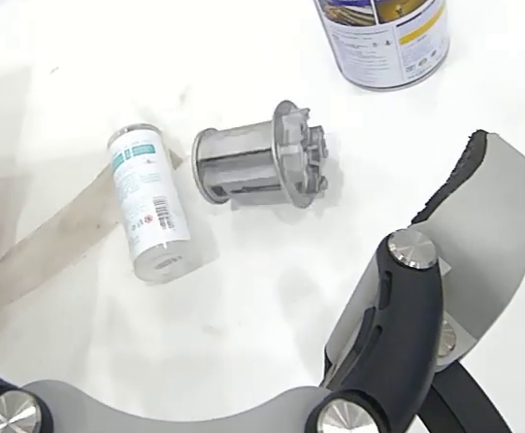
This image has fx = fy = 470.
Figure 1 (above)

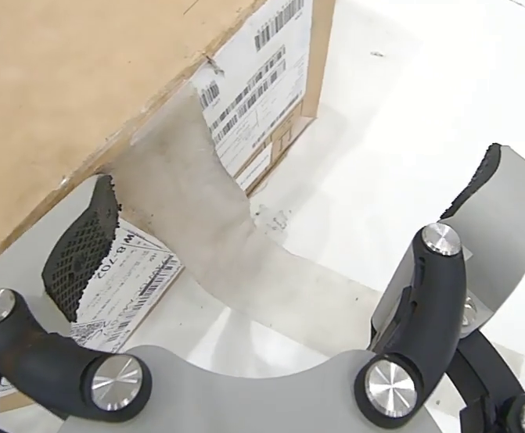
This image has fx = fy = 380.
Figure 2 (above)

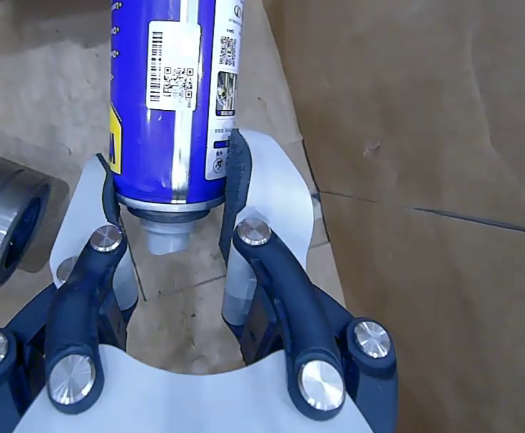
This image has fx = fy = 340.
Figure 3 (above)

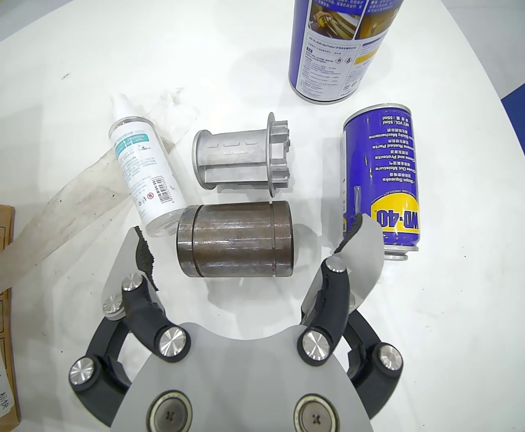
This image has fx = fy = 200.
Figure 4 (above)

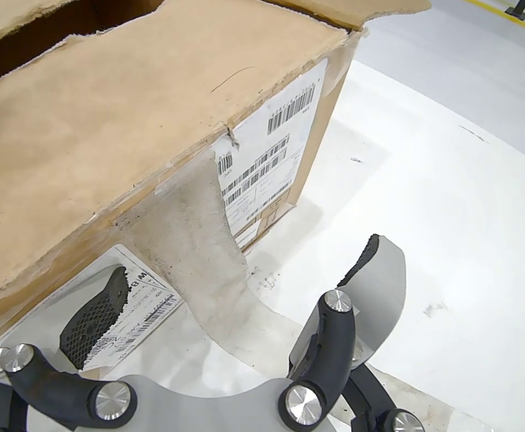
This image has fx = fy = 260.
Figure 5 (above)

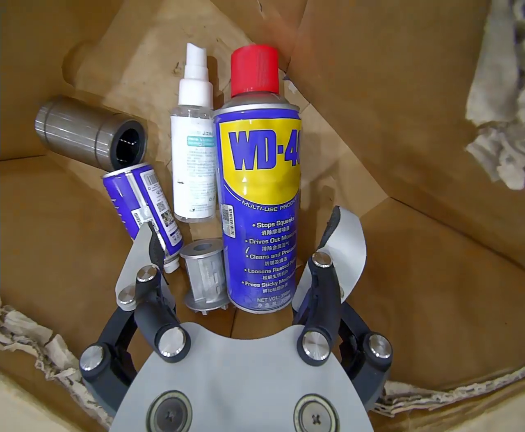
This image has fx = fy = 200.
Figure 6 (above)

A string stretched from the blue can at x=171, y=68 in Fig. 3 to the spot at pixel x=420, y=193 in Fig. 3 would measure 10.1 centimetres.
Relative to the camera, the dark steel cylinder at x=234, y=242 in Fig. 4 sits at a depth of 10.7 centimetres.
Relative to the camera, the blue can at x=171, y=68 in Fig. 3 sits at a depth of 9.2 centimetres.
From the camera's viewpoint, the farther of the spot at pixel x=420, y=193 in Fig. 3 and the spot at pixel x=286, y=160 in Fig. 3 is the spot at pixel x=420, y=193 in Fig. 3.
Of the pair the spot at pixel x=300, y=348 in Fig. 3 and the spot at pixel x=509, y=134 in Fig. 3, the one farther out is the spot at pixel x=509, y=134 in Fig. 3.
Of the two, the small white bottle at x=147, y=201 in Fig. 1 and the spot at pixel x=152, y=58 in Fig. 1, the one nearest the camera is the small white bottle at x=147, y=201 in Fig. 1.
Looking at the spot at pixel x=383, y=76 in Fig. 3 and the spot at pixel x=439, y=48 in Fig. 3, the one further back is the spot at pixel x=383, y=76 in Fig. 3.
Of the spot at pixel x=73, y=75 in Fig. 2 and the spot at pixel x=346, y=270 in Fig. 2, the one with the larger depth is the spot at pixel x=346, y=270 in Fig. 2.
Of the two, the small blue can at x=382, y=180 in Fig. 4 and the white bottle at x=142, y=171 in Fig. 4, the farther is the white bottle.
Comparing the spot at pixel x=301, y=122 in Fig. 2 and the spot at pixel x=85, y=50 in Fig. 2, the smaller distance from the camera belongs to the spot at pixel x=85, y=50 in Fig. 2.
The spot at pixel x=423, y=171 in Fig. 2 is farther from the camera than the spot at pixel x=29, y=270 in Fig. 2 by 18.2 centimetres.
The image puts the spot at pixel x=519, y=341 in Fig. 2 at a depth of 23.8 centimetres.
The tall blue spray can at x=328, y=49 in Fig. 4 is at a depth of 12.0 centimetres.
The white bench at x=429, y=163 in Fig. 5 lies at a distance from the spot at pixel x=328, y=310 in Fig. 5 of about 28.5 centimetres.
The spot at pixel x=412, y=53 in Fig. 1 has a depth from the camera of 25.1 centimetres.
